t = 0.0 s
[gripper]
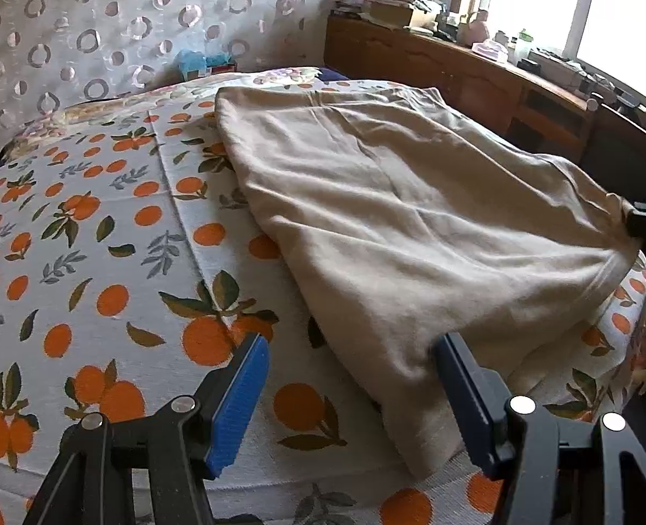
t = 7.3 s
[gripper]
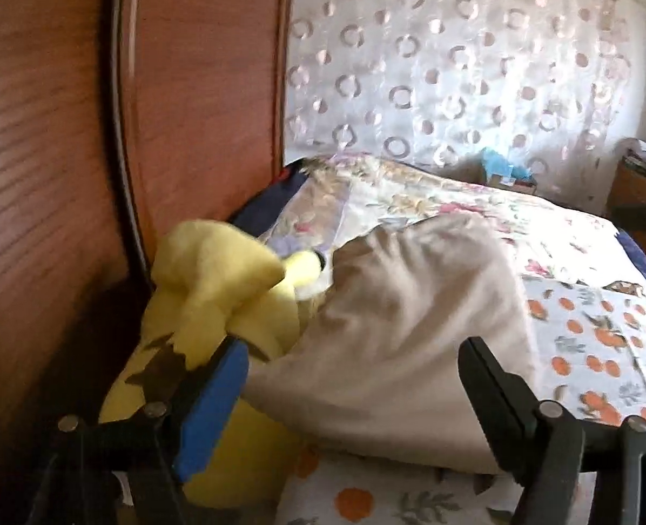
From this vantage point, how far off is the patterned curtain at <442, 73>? 1564mm.
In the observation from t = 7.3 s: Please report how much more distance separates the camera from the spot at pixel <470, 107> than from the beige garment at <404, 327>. 1423mm.
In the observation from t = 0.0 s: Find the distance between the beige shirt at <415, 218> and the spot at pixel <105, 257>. 191mm.
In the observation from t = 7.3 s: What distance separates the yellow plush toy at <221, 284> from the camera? 333mm.
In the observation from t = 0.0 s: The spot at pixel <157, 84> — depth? 1598mm.
